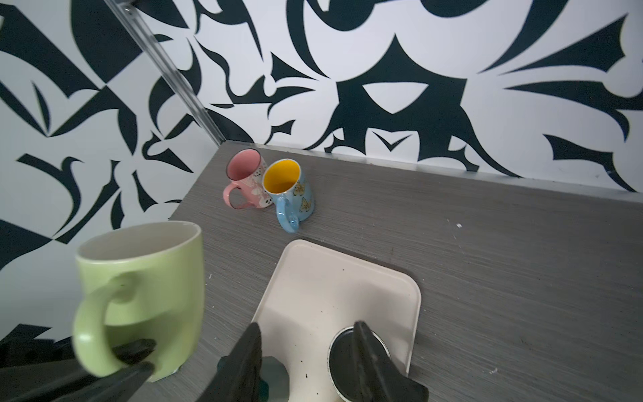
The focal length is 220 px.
A scan reads the image's pixels row by row starting from the top. Which does it reach first, the blue mug at (x=293, y=195) or the green mug at (x=138, y=278)? the blue mug
If y coordinates were measured upward from the bottom edge of the photo, which of the green mug at (x=138, y=278) or the blue mug at (x=293, y=195) would have the larger y? the blue mug
To grab the green mug at (x=138, y=278) from the side while staying clear of the blue mug at (x=293, y=195), approach from its right or left side, camera's view? left
Moving straight from the camera at a steady speed, which of the black mug at (x=343, y=362) or the green mug at (x=138, y=278) would be reached sooner? the green mug
If a robot used the green mug at (x=138, y=278)'s position as its estimate of where the blue mug at (x=293, y=195) is, which way would that estimate be off in the image, left or right? left
Which direction, right or left, do you sweep the black mug at (x=343, y=362) to get it farther from the gripper, as the camera sees it? right
